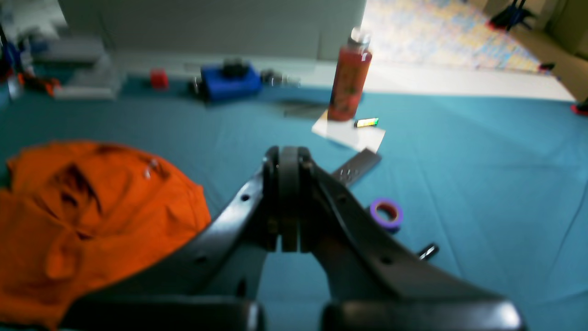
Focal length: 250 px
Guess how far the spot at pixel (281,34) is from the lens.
Estimated at 67.9 centimetres.
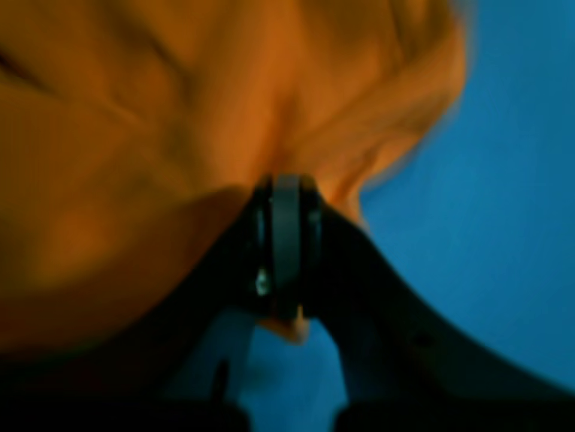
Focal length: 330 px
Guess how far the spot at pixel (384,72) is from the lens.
Estimated at 15.9 centimetres.
